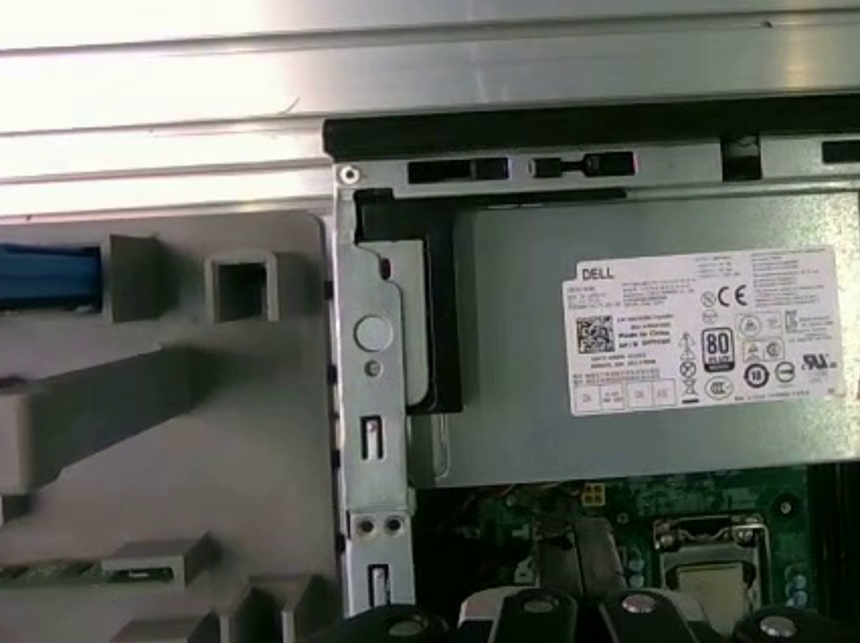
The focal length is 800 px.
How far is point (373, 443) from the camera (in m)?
0.205
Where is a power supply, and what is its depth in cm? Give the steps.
Position in the image: (668, 334)
Opposite edges: (640, 196), (657, 471)
Size in the image = √((657 - 640)² + (471 - 196)²) = 276 px
True size ≈ 7.6 cm
Distance from the camera = focal length · true size / size in the image = 800 · 7.6 / 276 = 22.0 cm
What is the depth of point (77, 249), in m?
0.325
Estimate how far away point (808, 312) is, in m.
0.223
